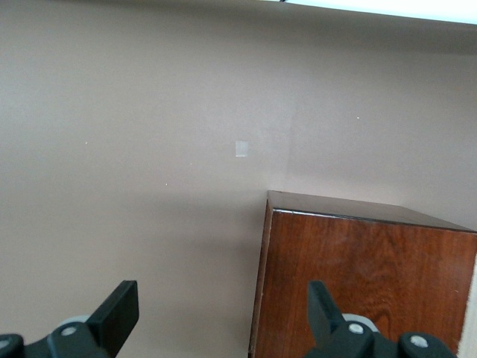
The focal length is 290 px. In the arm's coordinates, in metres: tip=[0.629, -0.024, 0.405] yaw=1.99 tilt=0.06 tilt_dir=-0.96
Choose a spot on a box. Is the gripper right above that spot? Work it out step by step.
Box: pixel (366, 277)
Where the gripper would land: (249, 192)
Gap right in the picture ≈ 0.154 m
Gap up in the picture ≈ -0.080 m
Picture right, in the arm's axes = (cos(yaw), sin(yaw)) = (cos(1.99), sin(1.99)) = (-0.407, 0.913)
Picture up, in the arm's axes = (-sin(yaw), cos(yaw)) = (-0.913, -0.407)
Move = gap right × picture right + gap up × picture up = 0.154 × (-0.407, 0.913) + (-0.080) × (-0.913, -0.407) = (0.010, 0.173) m
Goal = tip + move = (0.629, -0.024) + (0.010, 0.173) = (0.639, 0.149) m
Length of the move = √(0.010² + 0.173²) = 0.173 m
Lined up (within 0.02 m)? 0.173 ≥ 0.02, so no
